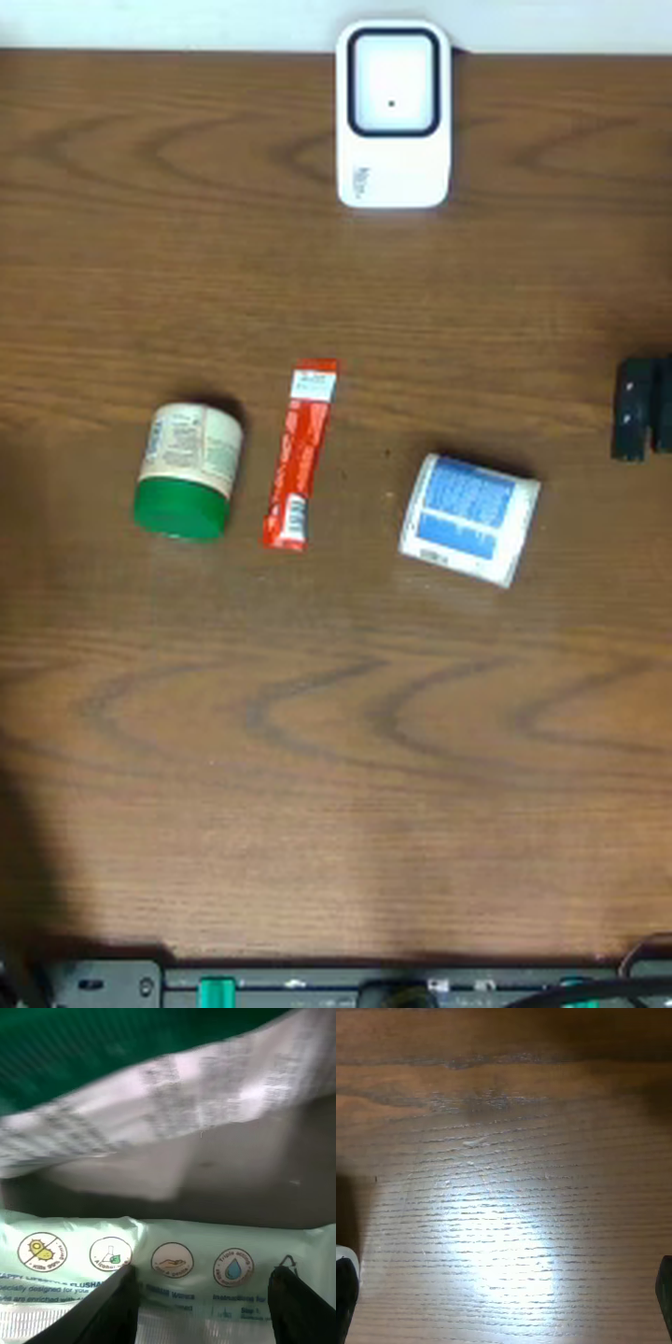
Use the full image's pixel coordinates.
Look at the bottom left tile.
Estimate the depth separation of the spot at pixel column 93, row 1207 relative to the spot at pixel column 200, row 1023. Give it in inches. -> 2.4 inches
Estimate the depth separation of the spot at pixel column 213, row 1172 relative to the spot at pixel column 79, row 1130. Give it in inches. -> 1.4 inches
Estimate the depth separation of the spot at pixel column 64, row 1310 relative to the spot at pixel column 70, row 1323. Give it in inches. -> 1.3 inches
